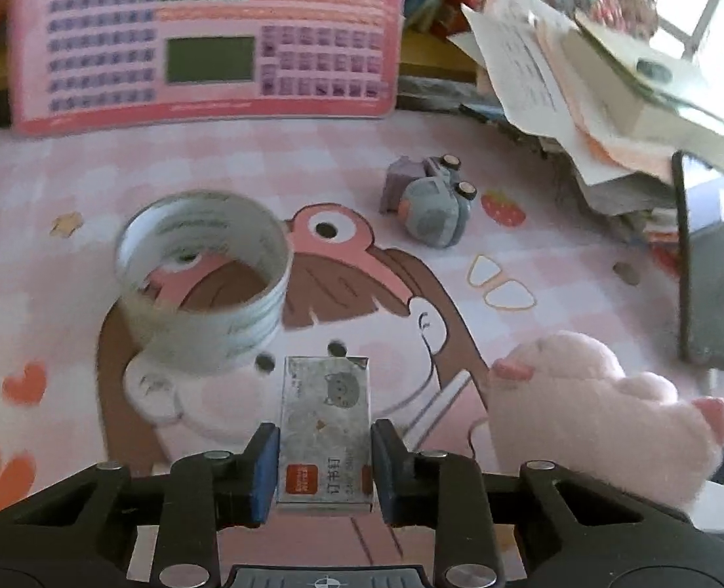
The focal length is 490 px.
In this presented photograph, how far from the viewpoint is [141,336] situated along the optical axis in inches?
8.16

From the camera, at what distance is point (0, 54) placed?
0.31m

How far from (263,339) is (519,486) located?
6.13 inches

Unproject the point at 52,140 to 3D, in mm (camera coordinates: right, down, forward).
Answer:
(-232, -120, 305)

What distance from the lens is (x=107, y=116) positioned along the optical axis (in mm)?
318

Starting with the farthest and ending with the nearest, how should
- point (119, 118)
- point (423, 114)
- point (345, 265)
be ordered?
point (423, 114)
point (119, 118)
point (345, 265)

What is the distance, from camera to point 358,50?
14.69 inches

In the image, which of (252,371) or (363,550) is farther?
(252,371)

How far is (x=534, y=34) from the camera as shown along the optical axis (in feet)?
1.34

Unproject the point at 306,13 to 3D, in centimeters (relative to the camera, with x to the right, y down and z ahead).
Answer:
(-4.1, -22.4, 34.3)

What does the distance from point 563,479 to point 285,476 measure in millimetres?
75

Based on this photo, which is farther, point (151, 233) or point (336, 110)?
point (336, 110)

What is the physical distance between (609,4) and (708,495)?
1.706ft

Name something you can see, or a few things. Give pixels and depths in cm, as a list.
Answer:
- small grey toy car (430, 207): 28.8 cm
- small grey staple box (325, 440): 13.8 cm

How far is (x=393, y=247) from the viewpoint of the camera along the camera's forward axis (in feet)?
1.00

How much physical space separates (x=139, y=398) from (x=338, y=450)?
11.5 centimetres

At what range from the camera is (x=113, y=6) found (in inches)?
11.11

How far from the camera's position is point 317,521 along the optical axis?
188mm
